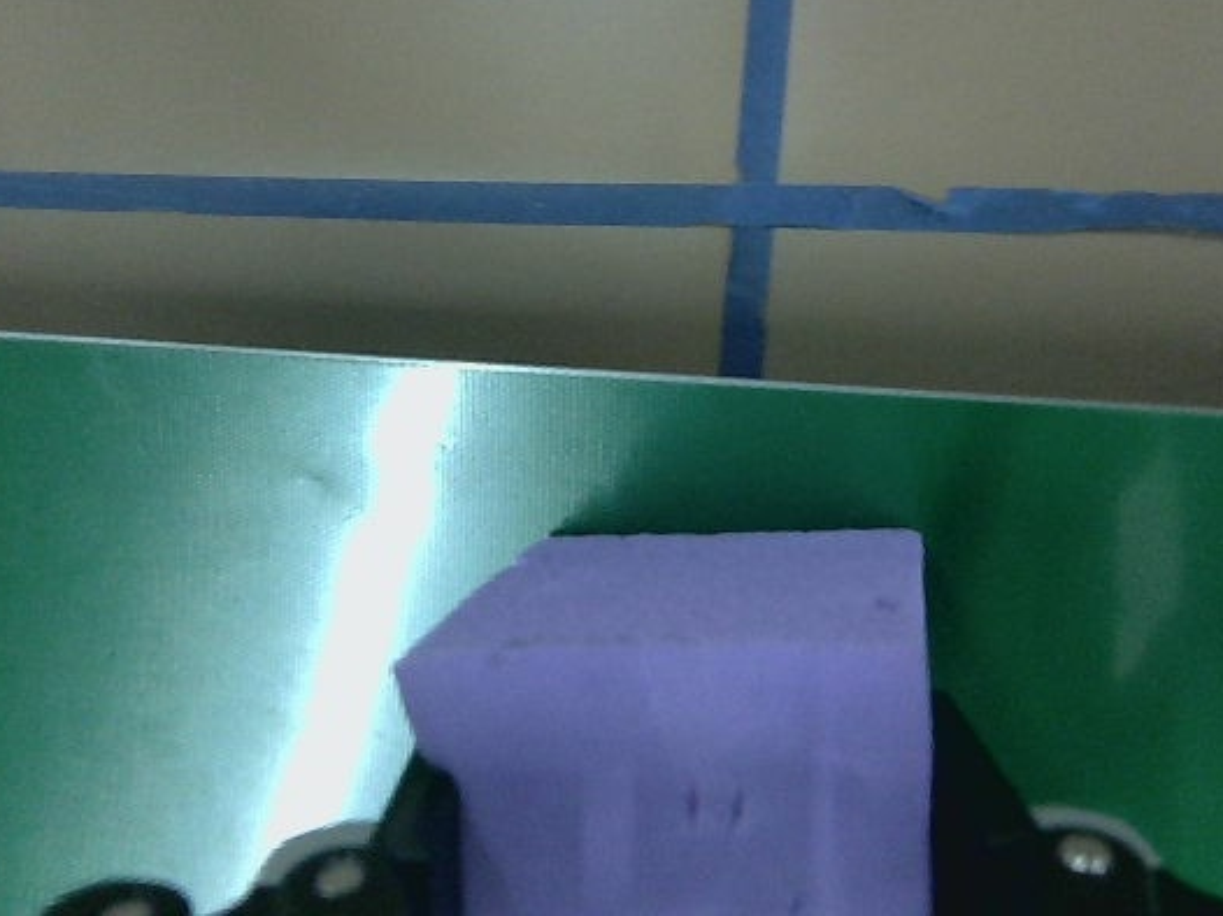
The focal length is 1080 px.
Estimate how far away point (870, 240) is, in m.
0.230
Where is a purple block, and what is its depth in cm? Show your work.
Location: (677, 724)
Endpoints: (416, 733), (927, 722)
Apparent size = √((927 - 416)² + (733 - 722)²) = 511 px
Physical size ≈ 6.1 cm
Depth = focal length × physical size / apparent size = 1080 × 6.1 / 511 = 12.9 cm
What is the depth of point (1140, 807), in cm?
15.9
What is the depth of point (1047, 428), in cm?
16.0
